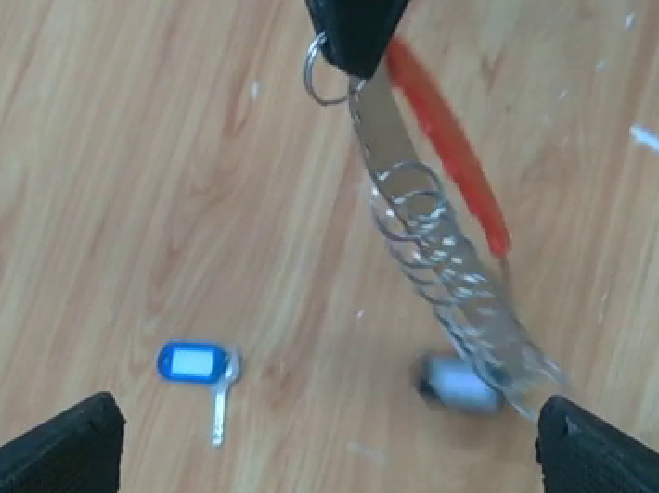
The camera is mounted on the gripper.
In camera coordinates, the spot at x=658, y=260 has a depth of 34.9cm.
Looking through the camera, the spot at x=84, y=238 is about 53.1cm away.
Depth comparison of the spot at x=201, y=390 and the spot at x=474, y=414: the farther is the spot at x=201, y=390.
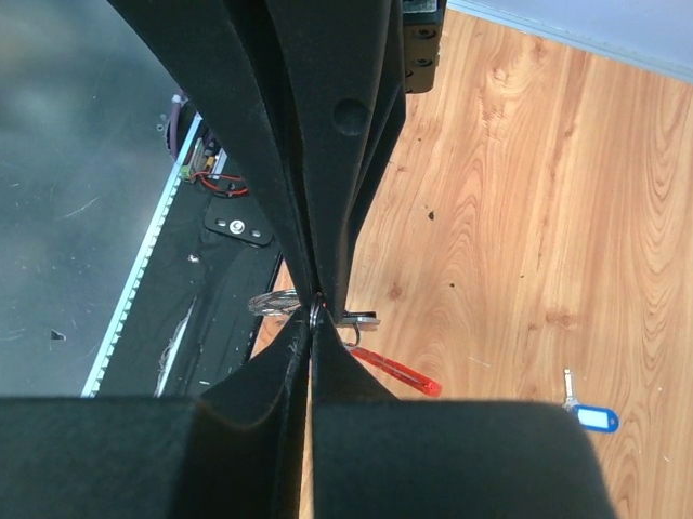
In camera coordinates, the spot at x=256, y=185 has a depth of 11.8cm.
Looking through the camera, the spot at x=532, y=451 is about 3.1cm away.
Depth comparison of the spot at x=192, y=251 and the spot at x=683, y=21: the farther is the spot at x=683, y=21.
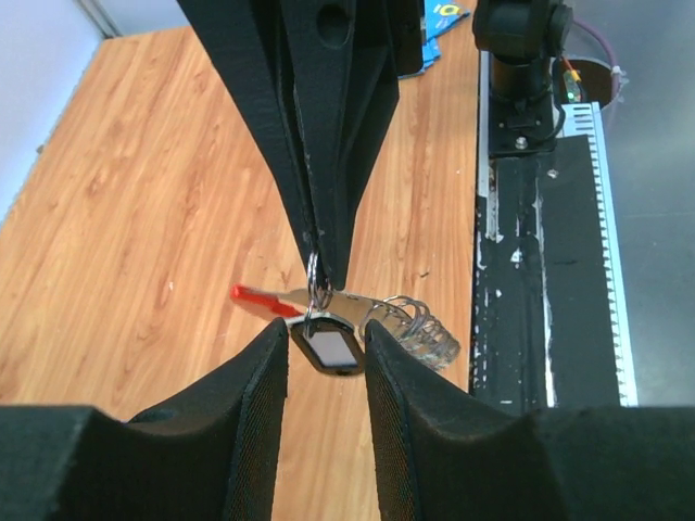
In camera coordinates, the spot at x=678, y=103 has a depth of 51.8cm.
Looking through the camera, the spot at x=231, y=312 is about 52.6cm away.
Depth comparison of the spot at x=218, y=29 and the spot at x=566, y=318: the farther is the spot at x=566, y=318.
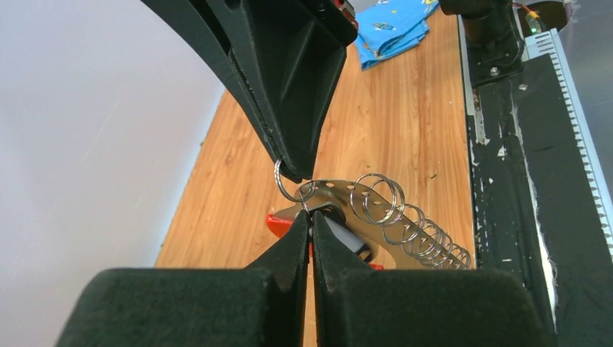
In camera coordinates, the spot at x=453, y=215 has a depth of 40.9cm.
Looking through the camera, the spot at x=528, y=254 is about 34.1cm away.
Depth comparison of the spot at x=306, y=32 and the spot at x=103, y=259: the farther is the spot at x=103, y=259.
